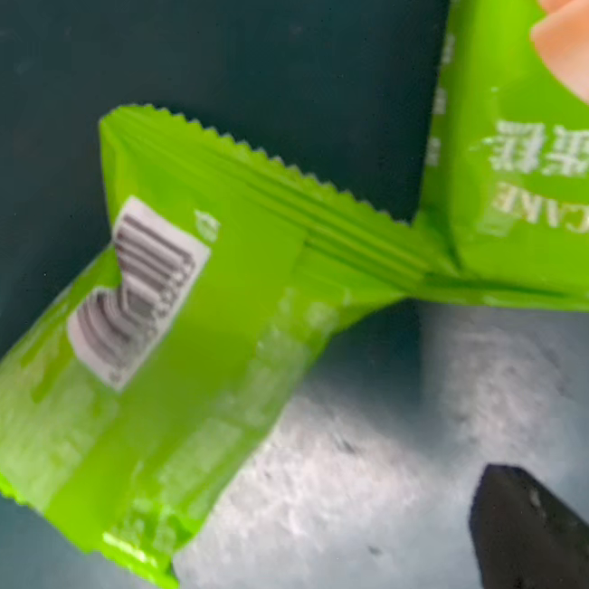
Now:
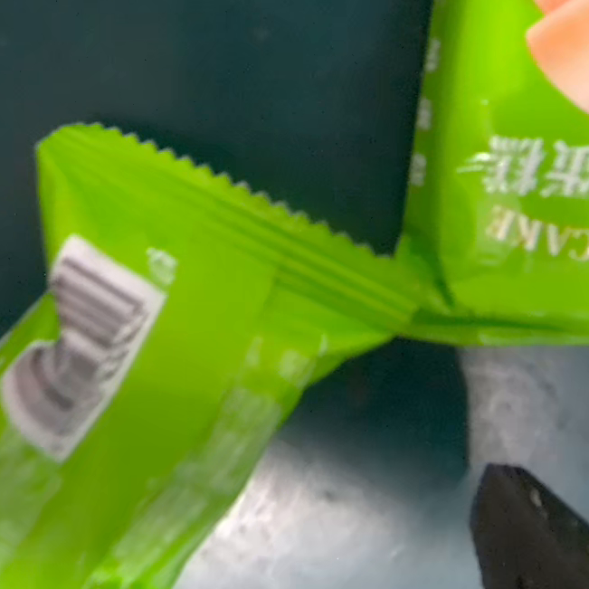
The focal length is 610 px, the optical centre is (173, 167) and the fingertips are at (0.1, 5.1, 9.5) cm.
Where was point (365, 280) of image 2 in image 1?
[385, 244]
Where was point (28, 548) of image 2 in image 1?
[84, 470]
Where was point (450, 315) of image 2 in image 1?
[459, 278]
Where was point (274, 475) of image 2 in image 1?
[298, 427]
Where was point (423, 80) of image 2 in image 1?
[440, 72]
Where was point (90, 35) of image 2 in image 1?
[143, 28]
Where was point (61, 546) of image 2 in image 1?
[115, 467]
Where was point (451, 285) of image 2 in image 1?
[460, 251]
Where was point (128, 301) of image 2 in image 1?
[180, 253]
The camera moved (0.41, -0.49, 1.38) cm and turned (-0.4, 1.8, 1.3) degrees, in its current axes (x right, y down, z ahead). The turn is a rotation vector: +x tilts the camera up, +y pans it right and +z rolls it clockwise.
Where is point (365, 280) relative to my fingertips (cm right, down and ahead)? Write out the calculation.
Same point in image 1: (385, 244)
Lens distortion: small
With the camera's turn undone = (385, 244) rotated by (0.4, -1.8, -1.3) degrees = (365, 234)
Parallax in y = 234 - 280 = -46 px
Pixels from centre = 234 - 167 = 67 px
Depth = (focal length · move down - pixels from centre · move ahead) / parallax = (610 · (-0.49) - 67 · 1.38) / (-46) = (-298.9 - 92.46) / (-46) = -391.36 / (-46) = 8.5 cm
Right of the camera = (x - centre x) · depth / focal length = (365 - 173) · 8.5 / 610 = 2.7 cm
Down from the camera = (y - centre y) · depth / focal length = (280 - 167) · 8.5 / 610 = 1.6 cm
Offset = (right, down, depth) - fingertips = (2.7, 1.6, 8.5) - (0.1, 5.1, 9.5) = (2.6, -3.5, -1.0) cm
Between the fingers? no
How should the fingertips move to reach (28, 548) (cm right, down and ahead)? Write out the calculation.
Same point in image 1: (84, 470)
Lens distortion: small
With the camera's turn undone = (84, 470) rotated by (0.4, -1.8, -1.3) degrees = (72, 468)
Parallax in y = 468 - 548 = -80 px
Pixels from centre = 468 - 167 = 301 px
Depth = (focal length · move down - pixels from centre · move ahead) / parallax = (610 · (-0.49) - 301 · 1.38) / (-80) = (-298.9 - 415.38) / (-80) = -714.28 / (-80) = 8.9 cm
Right of the camera ≈ -2.1 cm
Down from the camera ≈ 5.2 cm
Offset = (right, down, depth) - fingertips = (-2.1, 5.2, 8.9) - (0.1, 5.1, 9.5) = (-2.2, 0.1, -0.6) cm
Between the fingers? maybe
